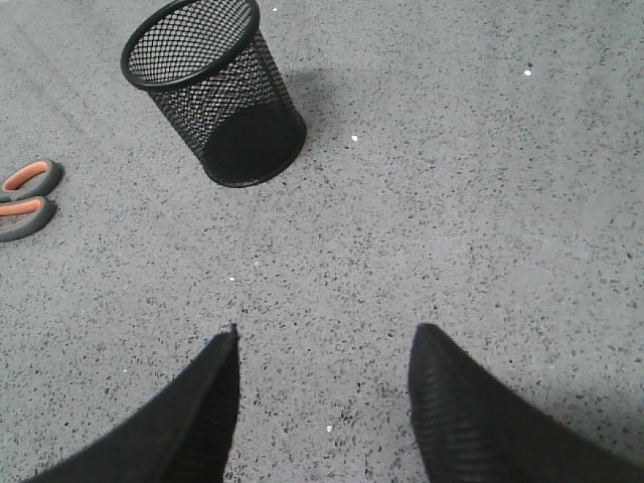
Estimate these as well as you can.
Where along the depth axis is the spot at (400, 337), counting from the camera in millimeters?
253 millimeters.

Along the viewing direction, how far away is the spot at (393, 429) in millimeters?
230 millimeters.

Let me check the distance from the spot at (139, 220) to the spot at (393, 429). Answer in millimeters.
233 millimeters.

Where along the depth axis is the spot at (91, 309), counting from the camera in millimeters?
325 millimeters.

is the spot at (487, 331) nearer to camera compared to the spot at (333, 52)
Yes.

